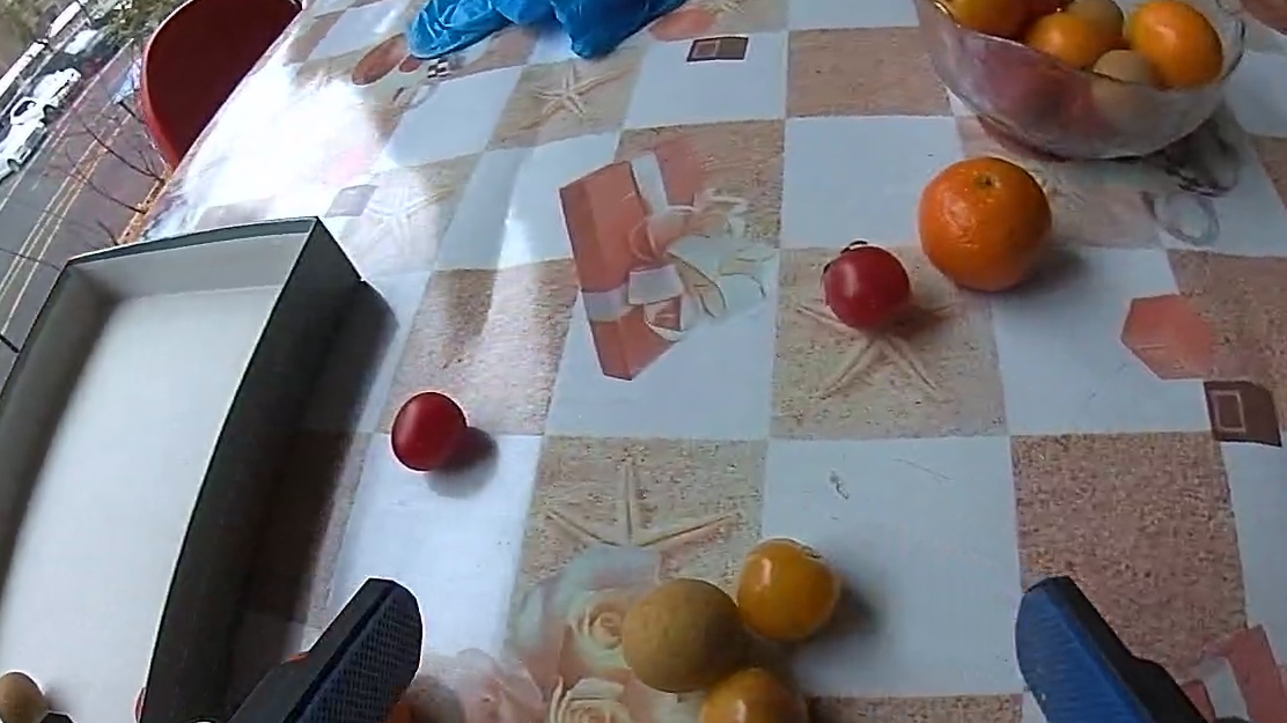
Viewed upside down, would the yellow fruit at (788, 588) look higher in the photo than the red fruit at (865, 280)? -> Yes.
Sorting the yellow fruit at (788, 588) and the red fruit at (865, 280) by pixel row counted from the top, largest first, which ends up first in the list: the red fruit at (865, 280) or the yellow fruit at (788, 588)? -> The yellow fruit.
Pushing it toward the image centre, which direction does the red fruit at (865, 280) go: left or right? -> Left.
